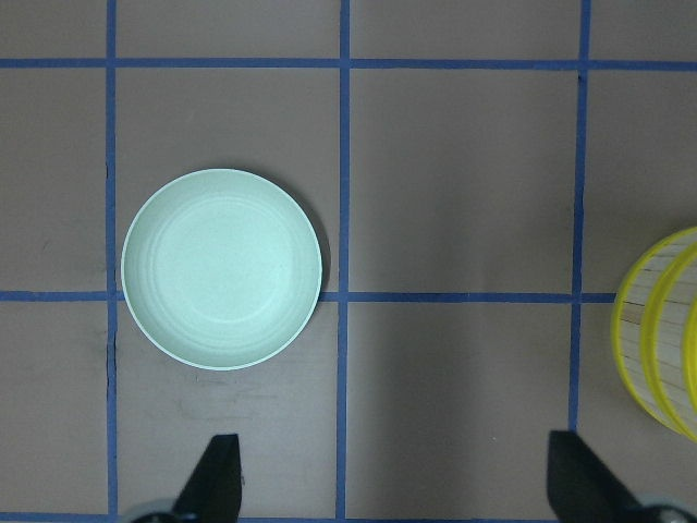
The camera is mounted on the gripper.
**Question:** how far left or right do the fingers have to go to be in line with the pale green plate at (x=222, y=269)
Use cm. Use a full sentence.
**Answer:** The off-center distance of the pale green plate at (x=222, y=269) from the gripper centerline is 14.6 cm to the left.

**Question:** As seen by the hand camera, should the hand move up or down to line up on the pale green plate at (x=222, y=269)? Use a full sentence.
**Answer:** Seen from the hand camera, aiming at the pale green plate at (x=222, y=269) calls for a shift up.

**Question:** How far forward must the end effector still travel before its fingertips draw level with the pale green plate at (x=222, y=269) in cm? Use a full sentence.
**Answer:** Along the gripper's pointing direction, the pale green plate at (x=222, y=269) lies ahead of the fingertips by 36.5 cm.

